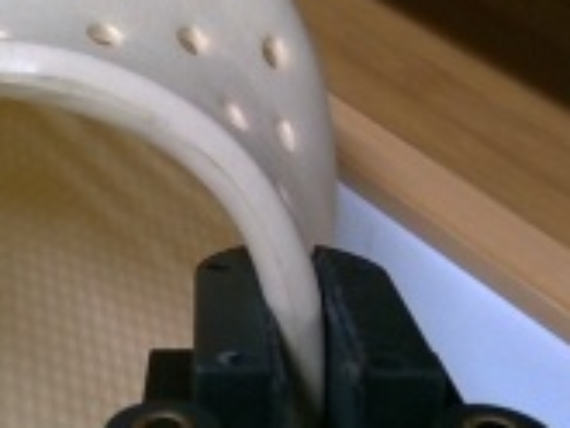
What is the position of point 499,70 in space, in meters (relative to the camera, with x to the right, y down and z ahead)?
(0.073, -0.049, 0.269)

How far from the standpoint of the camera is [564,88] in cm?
26.7

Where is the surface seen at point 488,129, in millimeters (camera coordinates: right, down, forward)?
(65, -27, 252)

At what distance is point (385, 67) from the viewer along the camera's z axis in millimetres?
266

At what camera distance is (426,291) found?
21.4 centimetres

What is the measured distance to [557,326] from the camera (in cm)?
20.7

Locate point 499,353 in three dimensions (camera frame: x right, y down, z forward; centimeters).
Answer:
(5.6, 3.7, 20.4)

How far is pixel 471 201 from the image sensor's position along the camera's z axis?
22.5cm

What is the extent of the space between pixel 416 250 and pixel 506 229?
0.025 m

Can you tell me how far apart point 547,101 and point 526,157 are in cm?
2.8

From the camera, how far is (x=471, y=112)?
0.256m

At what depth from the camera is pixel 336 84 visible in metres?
0.259

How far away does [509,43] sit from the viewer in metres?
0.279

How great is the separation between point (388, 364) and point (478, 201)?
0.156 metres

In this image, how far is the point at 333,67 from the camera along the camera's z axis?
0.867 ft
